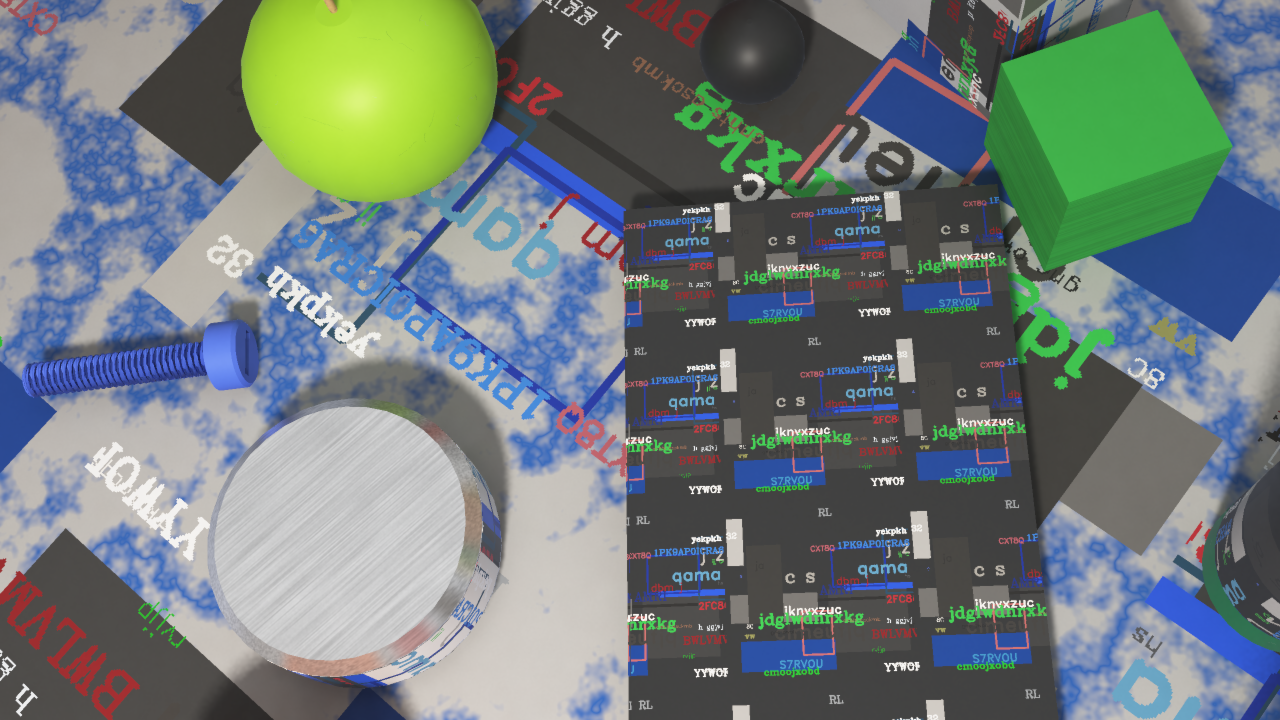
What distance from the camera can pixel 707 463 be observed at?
16.94 inches

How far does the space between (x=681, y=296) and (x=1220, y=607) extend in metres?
0.186

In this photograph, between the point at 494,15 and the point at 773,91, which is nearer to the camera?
the point at 773,91

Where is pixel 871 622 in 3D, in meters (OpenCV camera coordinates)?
(0.067, 0.076, 0.408)

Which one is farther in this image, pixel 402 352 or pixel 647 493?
pixel 402 352

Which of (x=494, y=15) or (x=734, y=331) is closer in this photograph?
(x=734, y=331)

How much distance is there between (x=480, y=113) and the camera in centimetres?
45.6

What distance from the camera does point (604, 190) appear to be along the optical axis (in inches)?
19.06

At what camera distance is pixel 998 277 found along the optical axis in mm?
439

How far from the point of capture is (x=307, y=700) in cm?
43.6

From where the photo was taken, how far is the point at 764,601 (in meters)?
0.414

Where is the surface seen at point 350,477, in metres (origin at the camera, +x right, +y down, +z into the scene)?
(-0.087, 0.035, 0.422)

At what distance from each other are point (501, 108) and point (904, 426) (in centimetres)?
18.6

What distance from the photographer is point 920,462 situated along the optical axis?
422 millimetres

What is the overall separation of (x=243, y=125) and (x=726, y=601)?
0.824ft

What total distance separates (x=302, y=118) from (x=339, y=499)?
118mm

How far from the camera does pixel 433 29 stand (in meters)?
0.435
